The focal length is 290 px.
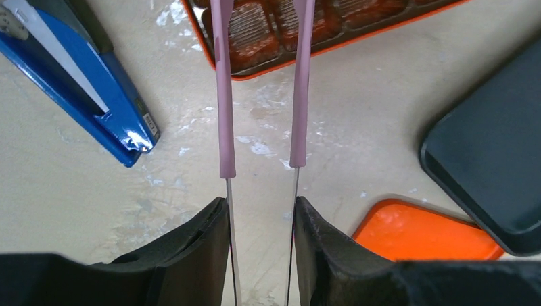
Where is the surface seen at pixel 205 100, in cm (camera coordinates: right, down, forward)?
(-5.7, -4.7, 26.0)

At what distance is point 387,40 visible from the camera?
0.238 meters

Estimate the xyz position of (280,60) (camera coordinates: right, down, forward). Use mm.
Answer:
(7, -60, 190)

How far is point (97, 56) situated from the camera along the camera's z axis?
215mm

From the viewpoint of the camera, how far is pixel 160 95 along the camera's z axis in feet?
0.842

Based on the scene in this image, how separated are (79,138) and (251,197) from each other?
0.574 feet

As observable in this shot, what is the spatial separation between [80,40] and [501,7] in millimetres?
324

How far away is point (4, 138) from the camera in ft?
0.902

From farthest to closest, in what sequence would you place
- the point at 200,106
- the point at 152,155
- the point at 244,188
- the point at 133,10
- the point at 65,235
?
1. the point at 65,235
2. the point at 244,188
3. the point at 152,155
4. the point at 200,106
5. the point at 133,10

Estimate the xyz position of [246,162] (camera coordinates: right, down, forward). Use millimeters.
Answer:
(-24, 9, 291)

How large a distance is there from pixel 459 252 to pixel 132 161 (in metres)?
0.388

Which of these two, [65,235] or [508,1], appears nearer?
[508,1]

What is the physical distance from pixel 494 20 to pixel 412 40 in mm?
66

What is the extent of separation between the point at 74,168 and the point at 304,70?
27.4 centimetres

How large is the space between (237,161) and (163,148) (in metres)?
0.072

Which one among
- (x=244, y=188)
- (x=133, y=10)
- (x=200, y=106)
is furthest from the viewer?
(x=244, y=188)

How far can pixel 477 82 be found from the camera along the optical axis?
25.6 centimetres

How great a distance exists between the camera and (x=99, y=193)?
30.6cm

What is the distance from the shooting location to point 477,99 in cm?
26.3

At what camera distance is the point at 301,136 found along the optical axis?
127 millimetres

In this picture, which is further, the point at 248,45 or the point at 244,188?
the point at 244,188

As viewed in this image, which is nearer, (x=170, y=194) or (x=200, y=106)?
(x=200, y=106)

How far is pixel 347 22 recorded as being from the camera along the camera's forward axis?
0.716ft
